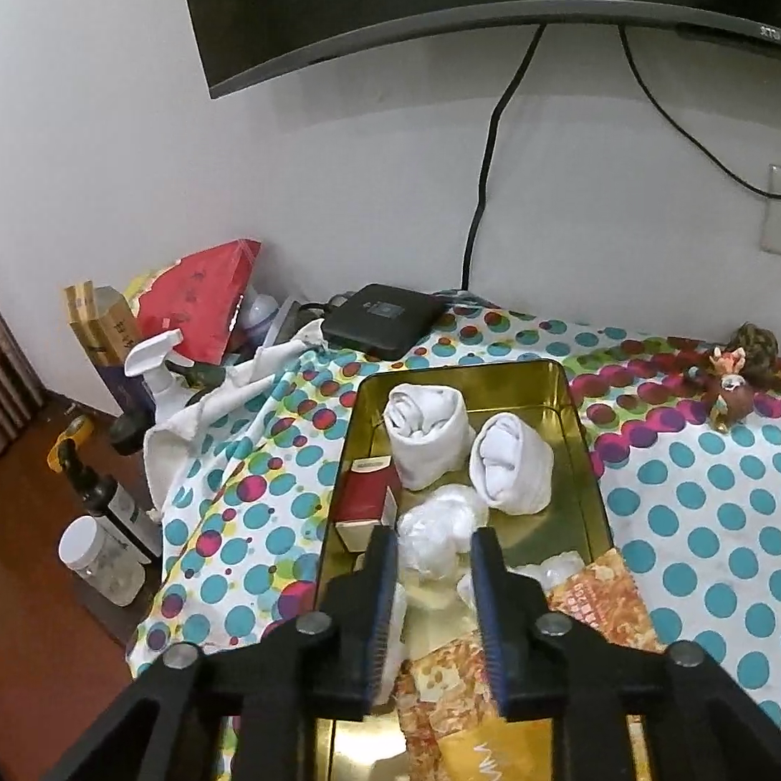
If this photo were cut into a left photo and a right photo, which one, right or left, would the gold tin at x=569, y=417 mostly be missing from?
Answer: Left
From the camera's spot, on which side of the orange snack packet at x=476, y=749 should I tell someone to look for the spray bottle at x=152, y=363, left or right?
Answer: Left
Pulled directly away from the camera, would the orange snack packet at x=476, y=749 lead the way ahead of the spray bottle at x=152, y=363?
Answer: No
